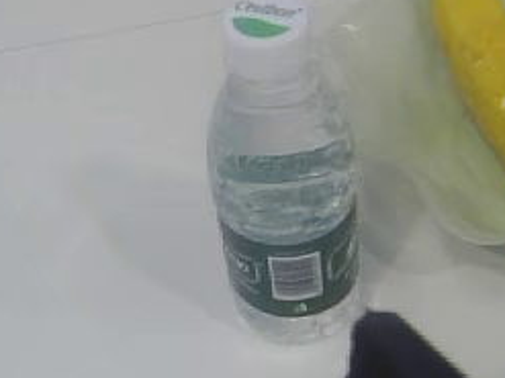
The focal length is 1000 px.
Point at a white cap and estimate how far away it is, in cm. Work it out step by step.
Location: (268, 31)
Opposite edges: (226, 39), (310, 36)
Size in the image = √((310 - 226)² + (39 - 36)²) = 84 px
Real size ≈ 2.8 cm
Depth = focal length · real size / size in the image = 1000 · 2.8 / 84 = 33.3 cm
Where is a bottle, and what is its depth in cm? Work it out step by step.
Location: (283, 166)
Opposite edges: (210, 182), (353, 155)
Size in the image = √((353 - 210)² + (182 - 155)²) = 146 px
Real size ≈ 5.6 cm
Depth = focal length · real size / size in the image = 1000 · 5.6 / 146 = 38.4 cm
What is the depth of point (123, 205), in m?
0.528
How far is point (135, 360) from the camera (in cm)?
46.4
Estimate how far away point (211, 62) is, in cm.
58.8
